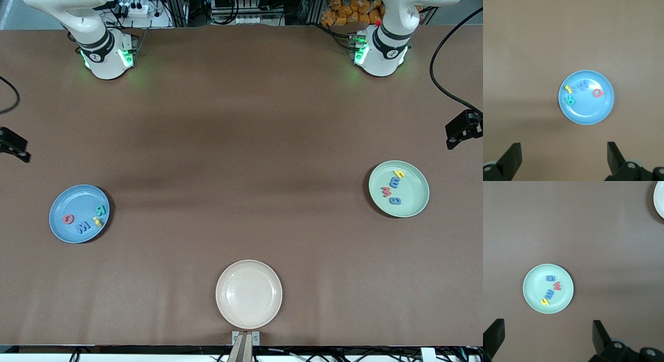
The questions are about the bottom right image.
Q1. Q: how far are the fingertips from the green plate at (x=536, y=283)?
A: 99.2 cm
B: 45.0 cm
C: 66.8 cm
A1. B

